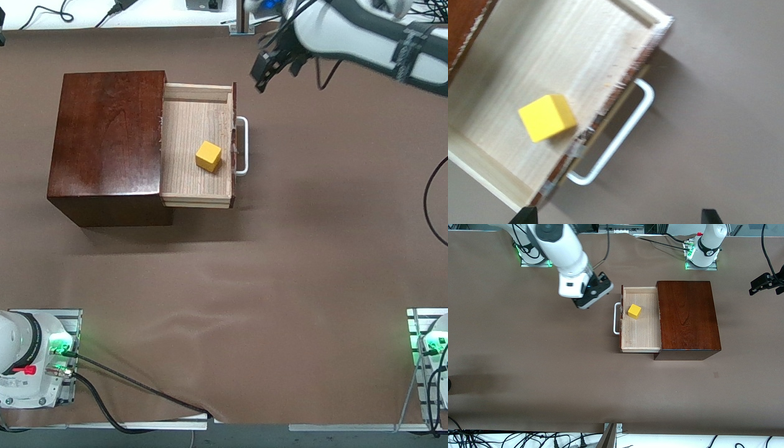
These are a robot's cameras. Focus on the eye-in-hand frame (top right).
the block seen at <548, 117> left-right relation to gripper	Left.
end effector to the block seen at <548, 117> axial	20.0 cm.
